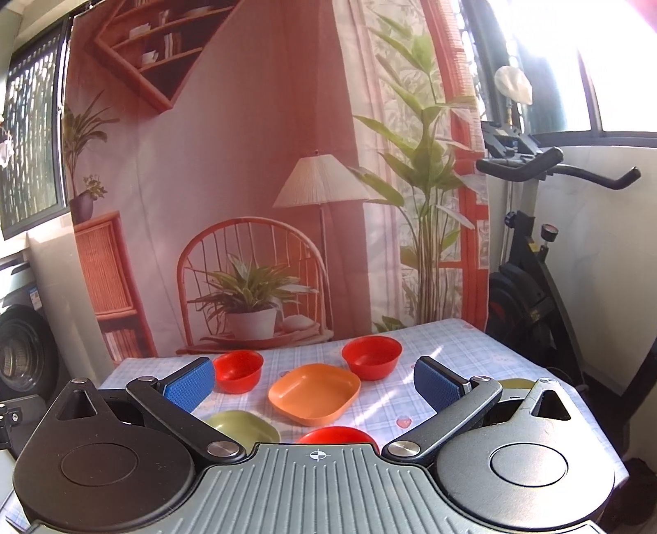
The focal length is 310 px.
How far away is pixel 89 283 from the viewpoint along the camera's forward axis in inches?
29.85

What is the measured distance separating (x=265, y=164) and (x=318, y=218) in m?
0.19

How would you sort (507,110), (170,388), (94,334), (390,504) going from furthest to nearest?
(94,334)
(507,110)
(170,388)
(390,504)

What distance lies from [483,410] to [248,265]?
0.75 m

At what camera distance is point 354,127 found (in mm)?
692

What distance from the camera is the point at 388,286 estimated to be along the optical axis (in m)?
0.84

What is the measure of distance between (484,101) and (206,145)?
1275 mm

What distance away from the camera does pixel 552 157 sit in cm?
40.5

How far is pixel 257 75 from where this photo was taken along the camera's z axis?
2.064 ft

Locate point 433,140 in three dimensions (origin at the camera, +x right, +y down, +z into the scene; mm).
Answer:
(315, -392, 713)

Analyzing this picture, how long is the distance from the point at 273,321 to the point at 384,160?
52.2 centimetres

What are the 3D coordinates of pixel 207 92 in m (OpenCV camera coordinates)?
(-0.274, -0.494, 0.633)

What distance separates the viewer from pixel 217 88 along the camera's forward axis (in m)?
0.63

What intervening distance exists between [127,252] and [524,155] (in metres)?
1.18

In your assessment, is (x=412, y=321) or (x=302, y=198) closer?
(x=302, y=198)

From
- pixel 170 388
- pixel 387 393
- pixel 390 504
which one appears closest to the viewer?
pixel 390 504

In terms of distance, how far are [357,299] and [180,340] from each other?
0.53m

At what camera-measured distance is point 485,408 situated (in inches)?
2.86

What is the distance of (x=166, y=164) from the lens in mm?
684

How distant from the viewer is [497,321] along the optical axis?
940 millimetres

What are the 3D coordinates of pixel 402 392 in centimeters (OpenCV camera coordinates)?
(15.6, 19.0, 51.4)

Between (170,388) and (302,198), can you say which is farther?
(302,198)

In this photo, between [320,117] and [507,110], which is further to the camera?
[507,110]
